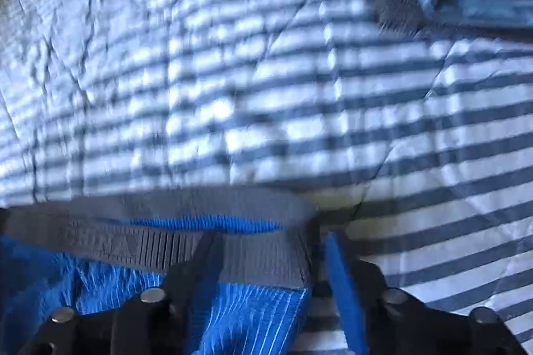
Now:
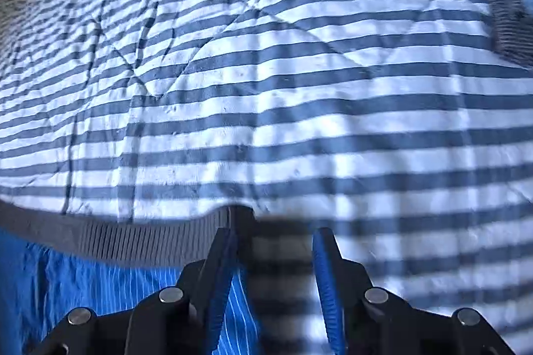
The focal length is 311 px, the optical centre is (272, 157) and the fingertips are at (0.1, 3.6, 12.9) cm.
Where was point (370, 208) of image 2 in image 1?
[256, 173]
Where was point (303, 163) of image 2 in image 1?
[202, 142]
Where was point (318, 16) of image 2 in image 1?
[216, 17]
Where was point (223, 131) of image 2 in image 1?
[143, 123]
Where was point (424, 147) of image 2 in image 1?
[300, 118]
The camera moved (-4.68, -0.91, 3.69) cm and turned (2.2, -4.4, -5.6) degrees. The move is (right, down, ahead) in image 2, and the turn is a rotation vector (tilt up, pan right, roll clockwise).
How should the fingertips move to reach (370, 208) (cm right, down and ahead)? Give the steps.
In image 1: (256, 173)
Lens distortion: small
Corrected for the turn = (256, 173) rotated by (-2.2, 4.4, 5.6) degrees = (278, 184)
Shift in x = 278 - 370 = -92 px
Pixels from centre = 278 - 272 = 6 px
Depth = (focal length * move right - pixels from centre * move ahead) / shift = (311 * (-4.68) - 6 * 3.69) / (-92) = (-1455.48 - 22.14) / (-92) = -1477.62 / (-92) = 16.1 cm
Right of the camera: about 5.3 cm
Down from the camera: about 2.8 cm
From the fingertips = (right, down, depth) - fingertips = (5.3, 2.8, 16.1) - (0.1, 3.6, 12.9) = (5.2, -0.8, 3.2) cm
Between the fingers? no
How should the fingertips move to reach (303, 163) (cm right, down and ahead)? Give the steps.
In image 1: (202, 142)
Lens distortion: small
Corrected for the turn = (202, 142) rotated by (-2.2, 4.4, 5.6) degrees = (228, 149)
Shift in x = 228 - 303 = -75 px
Pixels from centre = 228 - 272 = -44 px
Depth = (focal length * move right - pixels from centre * move ahead) / shift = (311 * (-4.68) - (-44) * 3.69) / (-75) = (-1455.48 - (-162.36)) / (-75) = -1293.12 / (-75) = 17.2 cm
Right of the camera = (x - centre x) * depth / focal length = (303 - 272) * 17.2 / 311 = 1.7 cm
Down from the camera = (y - centre y) * depth / focal length = (163 - 157) * 17.2 / 311 = 0.3 cm
From the fingertips = (right, down, depth) - fingertips = (1.7, 0.3, 17.2) - (0.1, 3.6, 12.9) = (1.6, -3.3, 4.3) cm
Between the fingers? no
